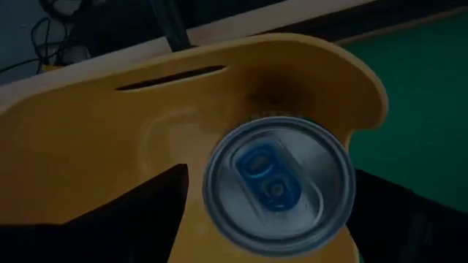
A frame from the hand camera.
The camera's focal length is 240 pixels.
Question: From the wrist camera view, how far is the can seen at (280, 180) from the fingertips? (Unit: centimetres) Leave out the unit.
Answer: 3.4

